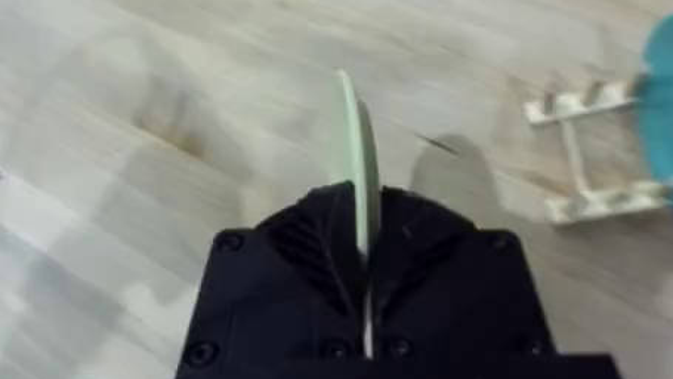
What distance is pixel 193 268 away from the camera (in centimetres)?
44.1

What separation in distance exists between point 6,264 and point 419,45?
0.41 m

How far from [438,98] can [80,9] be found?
354mm

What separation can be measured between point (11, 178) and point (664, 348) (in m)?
0.55

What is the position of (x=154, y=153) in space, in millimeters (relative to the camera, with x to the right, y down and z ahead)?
(-154, -31, 465)

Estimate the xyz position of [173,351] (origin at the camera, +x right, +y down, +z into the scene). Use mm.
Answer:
(-127, 126, 437)

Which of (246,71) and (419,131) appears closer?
(419,131)

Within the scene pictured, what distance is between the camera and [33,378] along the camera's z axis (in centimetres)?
47.7

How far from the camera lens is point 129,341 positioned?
451 millimetres

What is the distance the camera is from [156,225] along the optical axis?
17.96 inches

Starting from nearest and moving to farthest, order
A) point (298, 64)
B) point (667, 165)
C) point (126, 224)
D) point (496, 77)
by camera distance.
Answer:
point (667, 165), point (496, 77), point (298, 64), point (126, 224)

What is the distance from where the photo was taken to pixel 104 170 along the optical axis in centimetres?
48.0

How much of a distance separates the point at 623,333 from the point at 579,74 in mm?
172

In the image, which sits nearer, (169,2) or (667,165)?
(667,165)

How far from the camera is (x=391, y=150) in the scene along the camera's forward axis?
1.306 feet

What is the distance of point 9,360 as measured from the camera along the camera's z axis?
0.49 m

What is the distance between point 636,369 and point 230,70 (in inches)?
14.42

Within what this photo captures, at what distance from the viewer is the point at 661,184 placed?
0.32 m

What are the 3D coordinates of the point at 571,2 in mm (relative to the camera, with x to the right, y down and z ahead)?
(165, -132, 366)

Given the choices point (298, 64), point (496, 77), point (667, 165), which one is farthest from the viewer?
point (298, 64)

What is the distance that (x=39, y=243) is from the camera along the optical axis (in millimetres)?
493

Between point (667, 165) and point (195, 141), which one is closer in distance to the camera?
point (667, 165)

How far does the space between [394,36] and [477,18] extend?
0.06 meters
